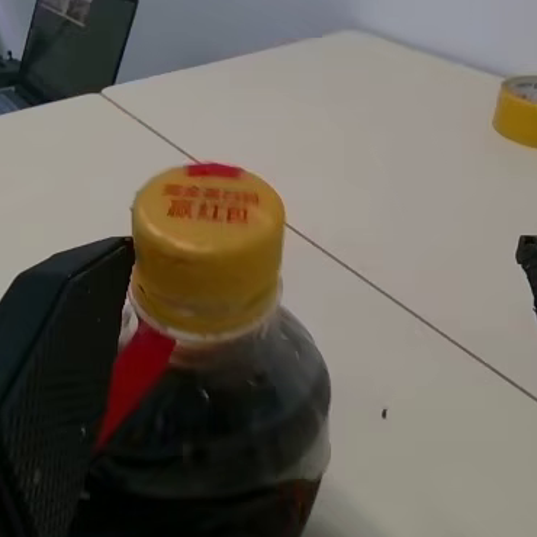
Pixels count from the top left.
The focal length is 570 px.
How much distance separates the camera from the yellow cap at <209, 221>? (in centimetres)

9.5 cm, roughly.

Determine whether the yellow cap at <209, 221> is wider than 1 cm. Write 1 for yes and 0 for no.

1

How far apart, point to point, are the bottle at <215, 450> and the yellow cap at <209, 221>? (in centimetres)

Straight line: 4.7 cm.

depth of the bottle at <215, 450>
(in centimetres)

Roughly 10.9 cm.

